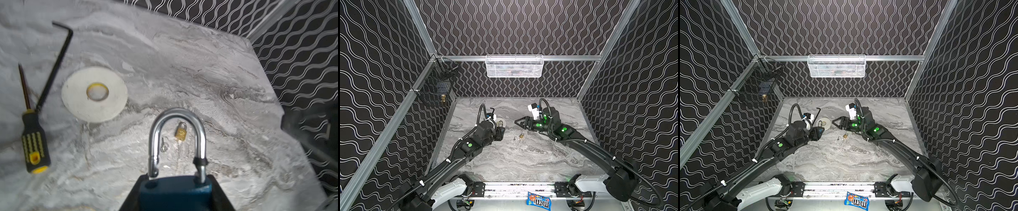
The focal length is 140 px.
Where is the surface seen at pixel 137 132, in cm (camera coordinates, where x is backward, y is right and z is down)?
(-31.7, -6.8, 5.5)

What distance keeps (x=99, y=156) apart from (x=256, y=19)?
827mm

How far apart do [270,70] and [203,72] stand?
1.466 ft

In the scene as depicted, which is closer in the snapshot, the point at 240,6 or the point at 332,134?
the point at 332,134

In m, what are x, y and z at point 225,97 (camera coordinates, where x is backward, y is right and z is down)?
(-0.475, 0.197, -0.027)

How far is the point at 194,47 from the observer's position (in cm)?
51.3

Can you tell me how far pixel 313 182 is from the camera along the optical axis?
0.48 m

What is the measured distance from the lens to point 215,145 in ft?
1.26

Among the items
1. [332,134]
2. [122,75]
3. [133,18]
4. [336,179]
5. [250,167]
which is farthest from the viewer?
[336,179]

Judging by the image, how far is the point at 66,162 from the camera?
0.25 meters

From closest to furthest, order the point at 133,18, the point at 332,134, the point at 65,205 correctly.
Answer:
1. the point at 332,134
2. the point at 65,205
3. the point at 133,18

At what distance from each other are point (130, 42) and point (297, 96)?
701mm

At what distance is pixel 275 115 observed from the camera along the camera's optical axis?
1.802 ft

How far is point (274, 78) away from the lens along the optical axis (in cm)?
66.0

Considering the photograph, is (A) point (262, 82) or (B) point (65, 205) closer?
(B) point (65, 205)

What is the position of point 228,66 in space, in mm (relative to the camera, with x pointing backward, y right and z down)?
(-552, 239, -148)

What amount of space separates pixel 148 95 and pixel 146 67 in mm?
82

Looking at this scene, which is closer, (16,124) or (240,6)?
(16,124)

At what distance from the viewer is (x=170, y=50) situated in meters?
0.46

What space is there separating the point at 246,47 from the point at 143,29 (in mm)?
526

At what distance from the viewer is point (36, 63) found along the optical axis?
294 millimetres

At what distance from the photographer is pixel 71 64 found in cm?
31.9

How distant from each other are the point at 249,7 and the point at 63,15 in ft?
2.23
